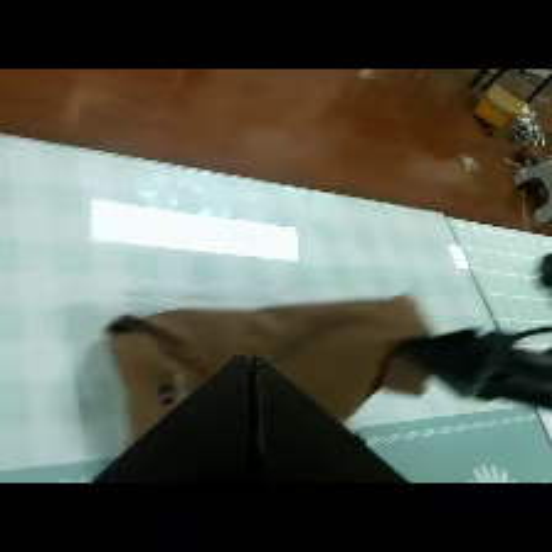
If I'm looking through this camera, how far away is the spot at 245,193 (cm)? 83.6 centimetres
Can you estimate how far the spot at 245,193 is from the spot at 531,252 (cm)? 69.4 centimetres
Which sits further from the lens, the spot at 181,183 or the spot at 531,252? The spot at 531,252
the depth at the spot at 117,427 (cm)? 56.5 centimetres
